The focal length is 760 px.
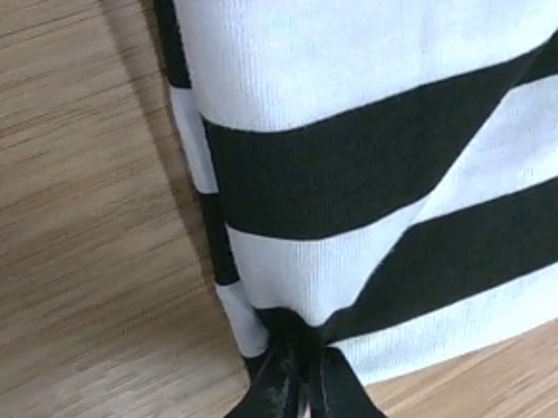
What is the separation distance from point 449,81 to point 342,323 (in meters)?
0.05

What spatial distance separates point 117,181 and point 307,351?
45 millimetres

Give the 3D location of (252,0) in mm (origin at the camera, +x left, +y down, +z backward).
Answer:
(3, -27, -100)

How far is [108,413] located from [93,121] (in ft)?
0.18

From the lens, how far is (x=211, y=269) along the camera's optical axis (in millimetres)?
134

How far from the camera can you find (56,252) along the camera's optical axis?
4.65 inches

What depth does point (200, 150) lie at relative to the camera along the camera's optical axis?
0.398 ft

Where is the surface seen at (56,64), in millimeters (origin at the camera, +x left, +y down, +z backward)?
(30, -20, -106)

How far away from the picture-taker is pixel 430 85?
11.9cm

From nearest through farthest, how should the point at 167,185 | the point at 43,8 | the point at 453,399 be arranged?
the point at 43,8 < the point at 167,185 < the point at 453,399

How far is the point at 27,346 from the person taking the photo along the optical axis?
0.402 feet

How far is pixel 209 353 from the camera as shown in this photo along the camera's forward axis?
0.14 meters

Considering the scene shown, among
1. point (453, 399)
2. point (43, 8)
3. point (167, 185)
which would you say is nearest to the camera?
point (43, 8)

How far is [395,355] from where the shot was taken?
154 mm

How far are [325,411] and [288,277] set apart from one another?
28 mm

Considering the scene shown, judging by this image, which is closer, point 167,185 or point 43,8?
point 43,8

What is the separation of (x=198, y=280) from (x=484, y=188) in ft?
0.19

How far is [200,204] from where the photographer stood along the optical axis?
0.13 metres

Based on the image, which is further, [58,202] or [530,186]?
[530,186]

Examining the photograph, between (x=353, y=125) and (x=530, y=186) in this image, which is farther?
(x=530, y=186)

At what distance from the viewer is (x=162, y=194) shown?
12.3 cm

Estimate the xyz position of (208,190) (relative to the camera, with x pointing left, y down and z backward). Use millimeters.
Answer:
(11, -3, -125)
